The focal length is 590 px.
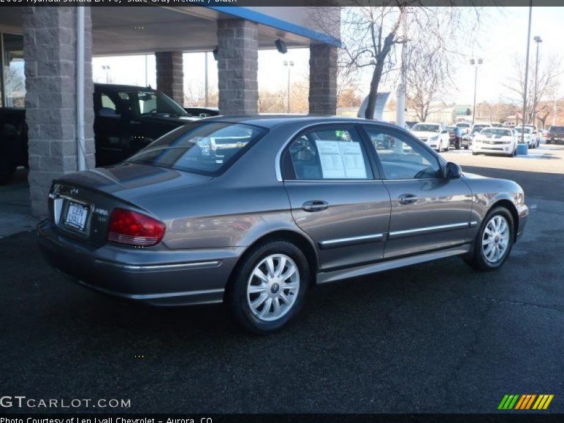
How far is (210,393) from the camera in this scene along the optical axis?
3470mm

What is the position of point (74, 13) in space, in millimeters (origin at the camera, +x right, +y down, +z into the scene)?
(-2723, -2594, 7766)

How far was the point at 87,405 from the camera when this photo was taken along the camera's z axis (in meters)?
3.28

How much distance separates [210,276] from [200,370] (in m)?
0.61

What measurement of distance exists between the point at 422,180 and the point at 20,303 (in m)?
3.63

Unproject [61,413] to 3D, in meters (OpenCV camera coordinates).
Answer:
(-1.19, 1.09, 3.20)

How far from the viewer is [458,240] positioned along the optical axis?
19.0 feet

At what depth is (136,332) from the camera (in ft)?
14.3

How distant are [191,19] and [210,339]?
9.70 m

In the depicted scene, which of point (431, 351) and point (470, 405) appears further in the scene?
point (431, 351)

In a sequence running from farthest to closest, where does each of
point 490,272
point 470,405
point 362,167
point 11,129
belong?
point 11,129 → point 490,272 → point 362,167 → point 470,405

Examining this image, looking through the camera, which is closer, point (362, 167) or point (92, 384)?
point (92, 384)

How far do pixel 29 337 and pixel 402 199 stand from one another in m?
3.13

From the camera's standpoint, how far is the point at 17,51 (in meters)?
16.2

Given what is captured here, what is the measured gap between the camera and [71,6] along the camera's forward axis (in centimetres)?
771

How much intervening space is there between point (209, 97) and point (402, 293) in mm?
61335

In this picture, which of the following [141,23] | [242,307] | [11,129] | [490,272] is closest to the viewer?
[242,307]

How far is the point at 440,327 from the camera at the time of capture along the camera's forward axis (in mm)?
4625

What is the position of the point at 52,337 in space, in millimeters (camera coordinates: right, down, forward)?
(-1623, 891, 4208)

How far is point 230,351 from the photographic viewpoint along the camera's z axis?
4.07 m

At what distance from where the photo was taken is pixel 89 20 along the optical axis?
797 centimetres

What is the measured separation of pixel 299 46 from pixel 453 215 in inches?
483

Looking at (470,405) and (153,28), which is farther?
(153,28)
